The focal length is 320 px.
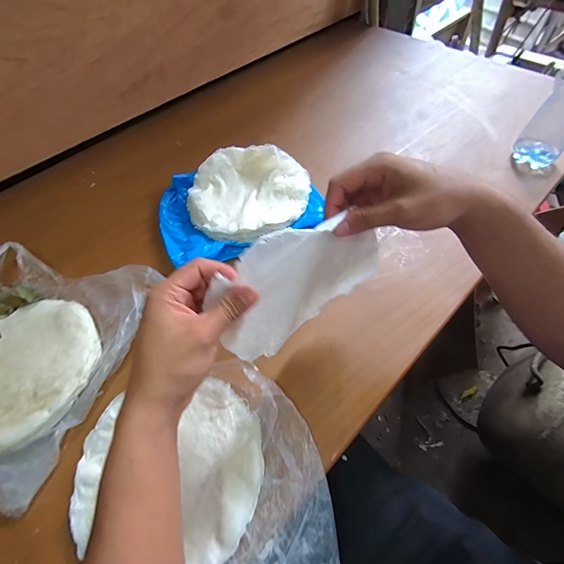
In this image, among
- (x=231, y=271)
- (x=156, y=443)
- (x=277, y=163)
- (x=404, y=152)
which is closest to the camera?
(x=156, y=443)

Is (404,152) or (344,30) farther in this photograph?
(344,30)

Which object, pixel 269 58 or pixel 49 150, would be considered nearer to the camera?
pixel 49 150

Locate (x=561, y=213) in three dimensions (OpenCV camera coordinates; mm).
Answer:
(882, -216, 1015)

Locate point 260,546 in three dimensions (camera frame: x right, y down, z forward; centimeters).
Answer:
(-2.2, 26.7, 32.5)

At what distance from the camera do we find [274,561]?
0.317 meters

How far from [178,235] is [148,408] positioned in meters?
0.371

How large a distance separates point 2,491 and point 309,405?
1.144 ft

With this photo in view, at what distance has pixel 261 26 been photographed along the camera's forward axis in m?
0.830

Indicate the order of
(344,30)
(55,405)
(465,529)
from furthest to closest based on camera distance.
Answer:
(344,30) → (465,529) → (55,405)

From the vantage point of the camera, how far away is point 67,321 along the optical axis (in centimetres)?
45.5

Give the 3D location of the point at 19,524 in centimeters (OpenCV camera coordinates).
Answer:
(-28.4, 26.2, 34.8)

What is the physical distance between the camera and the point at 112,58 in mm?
652

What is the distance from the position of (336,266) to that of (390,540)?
15.72 inches

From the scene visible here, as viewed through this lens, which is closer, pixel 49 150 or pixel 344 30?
pixel 49 150

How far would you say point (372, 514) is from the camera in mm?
468

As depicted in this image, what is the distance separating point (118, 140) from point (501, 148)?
82.7cm

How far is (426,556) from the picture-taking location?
433mm

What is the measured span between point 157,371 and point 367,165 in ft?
0.820

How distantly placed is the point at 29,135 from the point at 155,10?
0.355m

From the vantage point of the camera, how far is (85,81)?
643mm

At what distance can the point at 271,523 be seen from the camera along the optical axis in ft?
1.087

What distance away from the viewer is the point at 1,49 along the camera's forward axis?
0.537m
